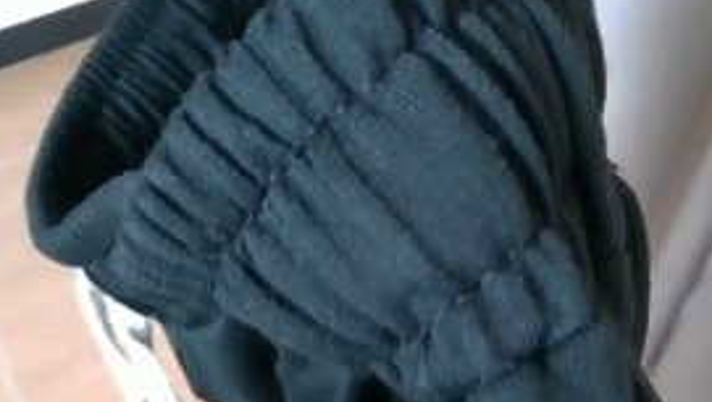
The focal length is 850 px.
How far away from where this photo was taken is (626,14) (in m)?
0.851

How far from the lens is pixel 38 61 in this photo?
1931 mm

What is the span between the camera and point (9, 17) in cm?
187.3

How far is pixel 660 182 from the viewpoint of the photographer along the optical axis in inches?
36.57

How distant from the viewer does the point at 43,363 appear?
143.6 centimetres

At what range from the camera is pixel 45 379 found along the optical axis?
141.8 cm
